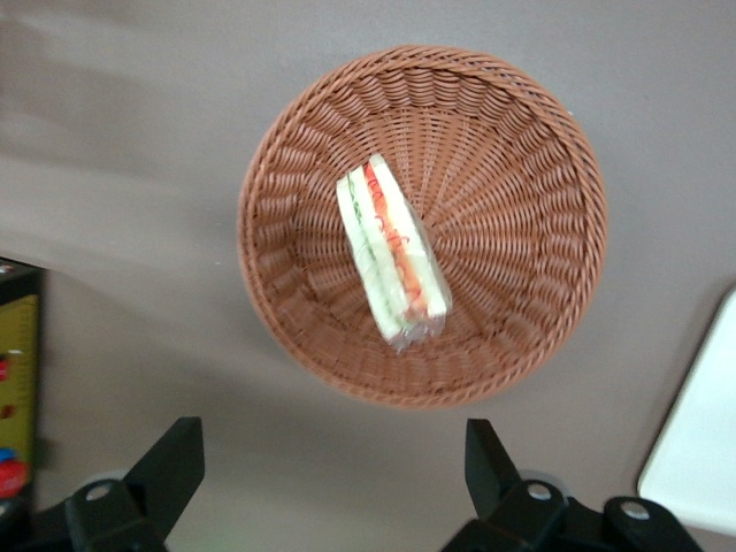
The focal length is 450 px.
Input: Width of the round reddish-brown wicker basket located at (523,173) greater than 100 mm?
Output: Yes
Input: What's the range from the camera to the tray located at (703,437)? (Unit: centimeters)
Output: 44.5
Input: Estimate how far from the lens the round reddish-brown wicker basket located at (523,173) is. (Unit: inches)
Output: 14.7
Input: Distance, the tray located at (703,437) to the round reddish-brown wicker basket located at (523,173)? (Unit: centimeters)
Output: 32.9
